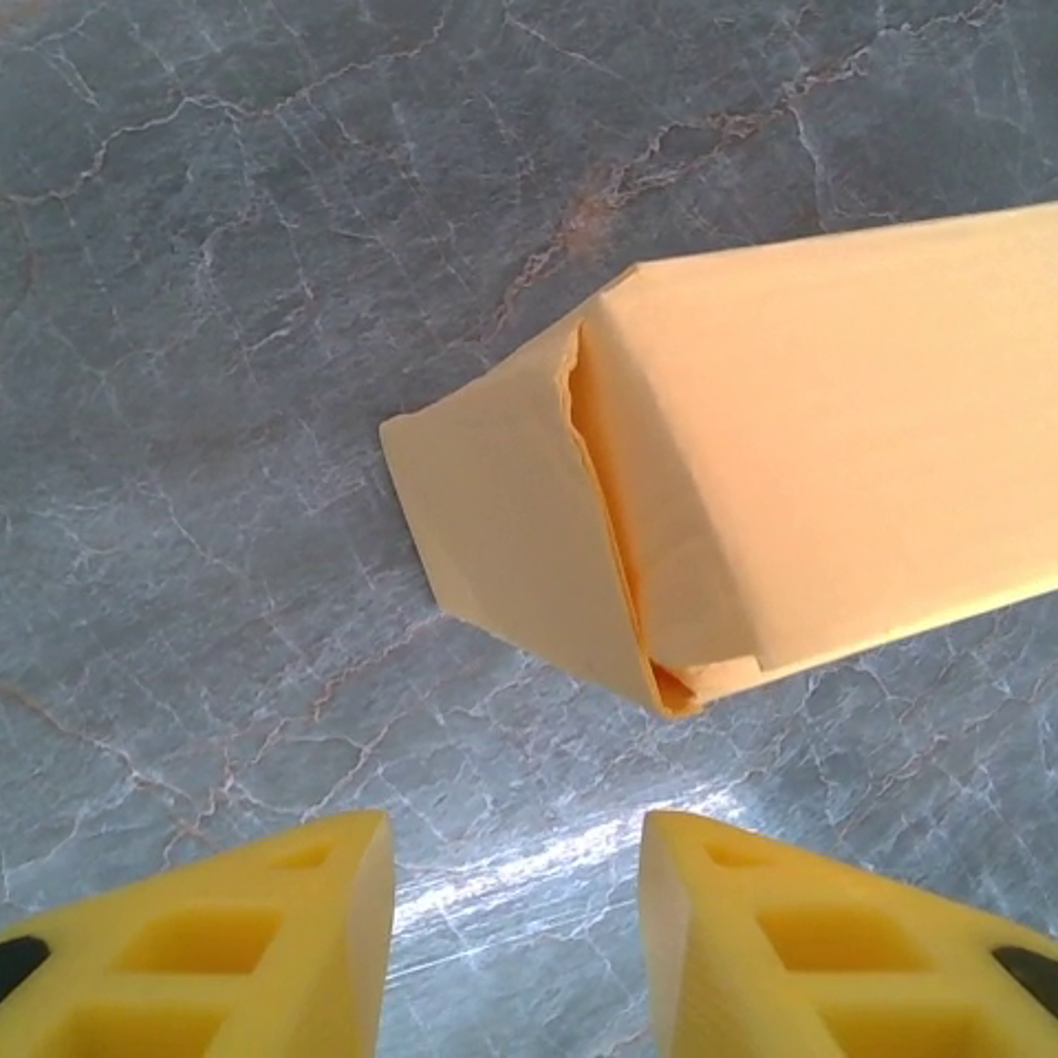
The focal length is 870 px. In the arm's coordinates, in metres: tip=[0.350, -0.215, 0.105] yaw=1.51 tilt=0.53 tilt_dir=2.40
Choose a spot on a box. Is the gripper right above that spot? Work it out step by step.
Box: at (913, 441)
Where the gripper would land: (364, 679)
Error right in the image ≈ 0.038 m
Error up in the image ≈ 0.043 m
Image right, in the arm's axes = (cos(yaw), sin(yaw)) = (cos(1.51), sin(1.51)) = (0.061, 0.998)
Image up, in the arm's axes = (-sin(yaw), cos(yaw)) = (-0.998, 0.061)
Move = error right × image right + error up × image up = 0.038 × (0.061, 0.998) + 0.043 × (-0.998, 0.061) = (-0.041, 0.041) m
Goal = tip + move = (0.350, -0.215) + (-0.041, 0.041) = (0.309, -0.174) m
Length of the move = √((-0.041)² + 0.041²) = 0.058 m
Lined up (within 0.02 m)? 0.058 ≥ 0.02, so no
